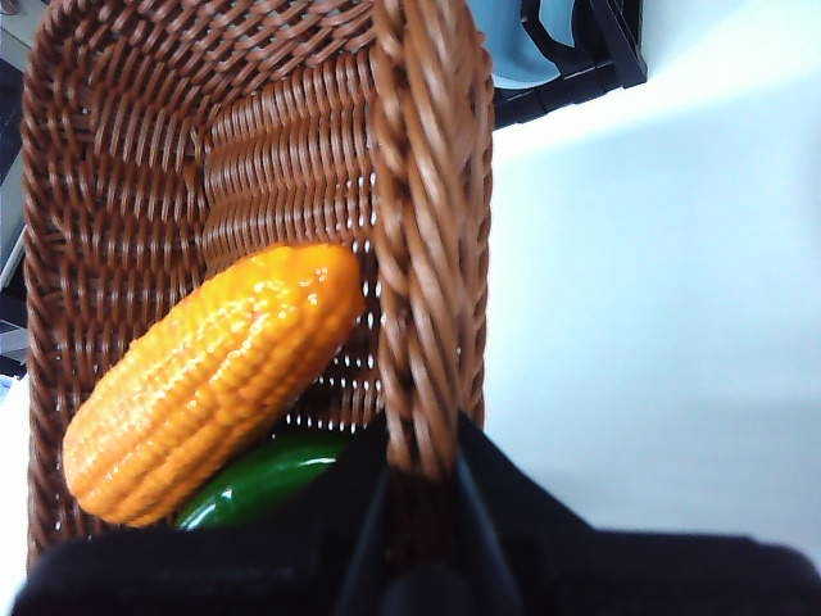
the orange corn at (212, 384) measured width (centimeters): 4.4
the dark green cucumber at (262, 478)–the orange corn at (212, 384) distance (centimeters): 3.0
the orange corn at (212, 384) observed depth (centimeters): 15.5
